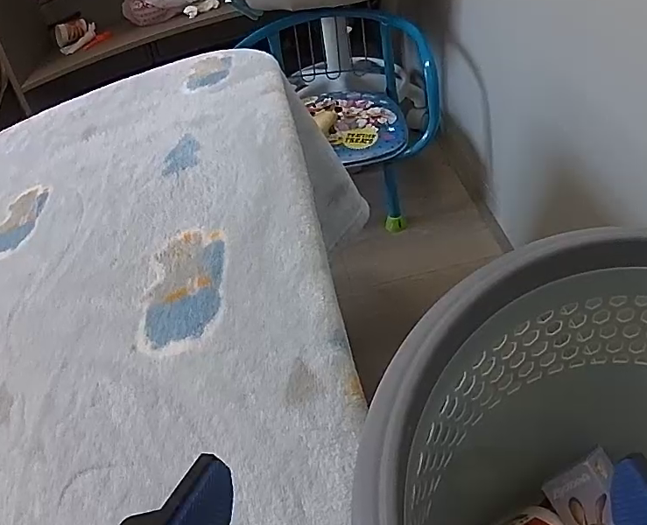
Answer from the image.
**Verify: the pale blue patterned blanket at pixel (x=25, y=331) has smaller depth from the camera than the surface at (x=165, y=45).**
Yes

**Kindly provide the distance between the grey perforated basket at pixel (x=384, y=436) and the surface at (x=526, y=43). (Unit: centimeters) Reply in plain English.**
Straight-line distance, the grey perforated basket at pixel (x=384, y=436) to the surface at (x=526, y=43): 63.0 cm.

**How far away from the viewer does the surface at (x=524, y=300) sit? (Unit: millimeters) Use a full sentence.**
The surface at (x=524, y=300) has a depth from the camera of 227 mm.

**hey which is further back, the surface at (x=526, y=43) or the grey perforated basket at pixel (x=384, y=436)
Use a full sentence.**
Given the surface at (x=526, y=43) and the grey perforated basket at pixel (x=384, y=436), the farther one from the lens is the surface at (x=526, y=43).

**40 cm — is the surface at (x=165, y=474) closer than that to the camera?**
Yes

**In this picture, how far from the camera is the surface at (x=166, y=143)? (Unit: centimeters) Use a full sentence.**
Relative to the camera, the surface at (x=166, y=143) sits at a depth of 41.7 cm.

